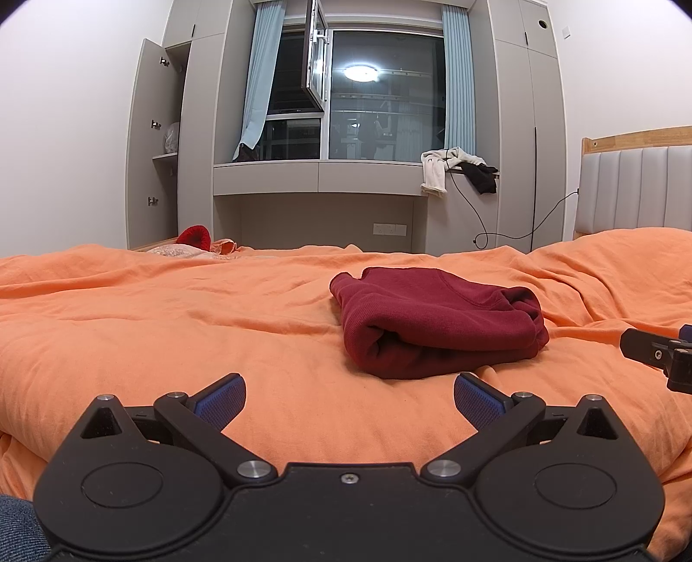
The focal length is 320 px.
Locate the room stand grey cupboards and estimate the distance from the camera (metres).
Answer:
(160, 143), 1.822 metres

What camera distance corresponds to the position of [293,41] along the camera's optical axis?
81.70 inches

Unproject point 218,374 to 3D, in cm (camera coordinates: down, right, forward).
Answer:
(5.6, -10.0, 22.3)

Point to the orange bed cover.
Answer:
[173, 329]

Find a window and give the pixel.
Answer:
(381, 95)

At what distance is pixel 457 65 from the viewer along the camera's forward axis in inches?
75.38

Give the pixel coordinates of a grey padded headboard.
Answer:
(636, 190)

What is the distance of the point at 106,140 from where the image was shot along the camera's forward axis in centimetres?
131.3

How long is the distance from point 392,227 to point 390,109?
105.7 centimetres

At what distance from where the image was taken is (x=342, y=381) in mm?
250

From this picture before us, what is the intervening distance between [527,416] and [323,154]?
8.420ft

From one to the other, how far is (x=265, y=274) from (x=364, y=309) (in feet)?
1.243

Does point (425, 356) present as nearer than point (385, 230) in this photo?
Yes

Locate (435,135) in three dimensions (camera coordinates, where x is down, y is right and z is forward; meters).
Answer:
(-1.389, 0.705, 2.439)

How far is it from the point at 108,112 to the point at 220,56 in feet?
2.659

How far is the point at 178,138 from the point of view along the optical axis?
1720 mm

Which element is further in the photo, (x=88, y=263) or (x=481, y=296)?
(x=88, y=263)

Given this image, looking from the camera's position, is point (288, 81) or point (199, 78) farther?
point (288, 81)

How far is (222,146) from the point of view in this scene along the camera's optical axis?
6.022 feet

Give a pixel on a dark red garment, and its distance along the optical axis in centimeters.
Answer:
(437, 320), 27.0 centimeters

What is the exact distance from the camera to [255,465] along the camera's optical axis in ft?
0.205

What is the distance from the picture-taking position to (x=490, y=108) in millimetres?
1742
